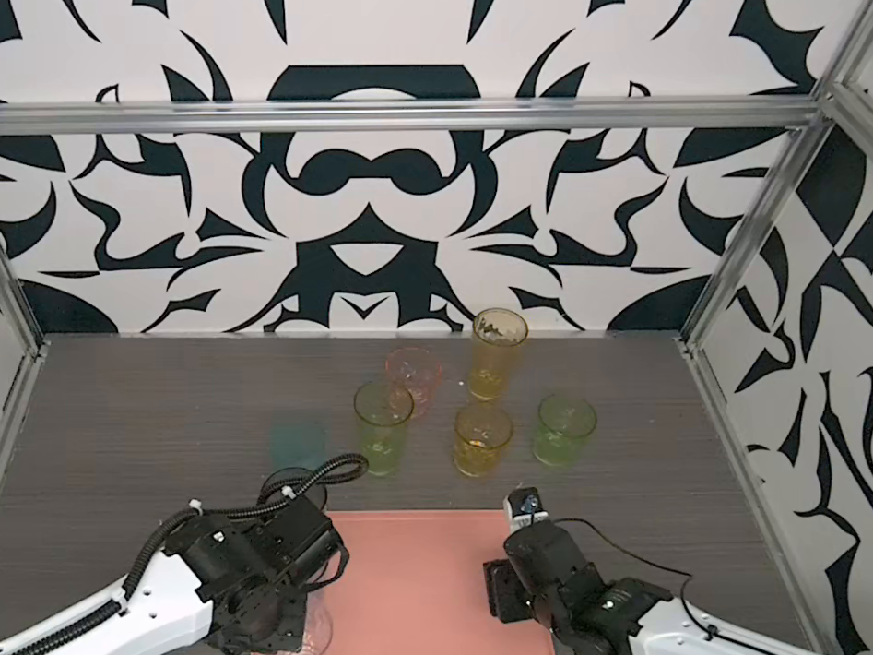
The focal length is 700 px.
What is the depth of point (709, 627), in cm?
56.7
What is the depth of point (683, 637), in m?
0.572
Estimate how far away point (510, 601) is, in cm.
79.9
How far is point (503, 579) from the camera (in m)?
0.798
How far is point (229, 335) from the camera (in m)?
1.277
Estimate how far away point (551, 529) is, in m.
0.684
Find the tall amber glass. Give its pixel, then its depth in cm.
(494, 365), 116.6 cm
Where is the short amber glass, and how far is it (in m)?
(477, 451), 1.083 m
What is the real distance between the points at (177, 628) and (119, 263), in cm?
81.0
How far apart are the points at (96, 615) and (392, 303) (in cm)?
87.3
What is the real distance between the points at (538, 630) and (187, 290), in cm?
78.0
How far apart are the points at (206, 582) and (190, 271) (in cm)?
77.4
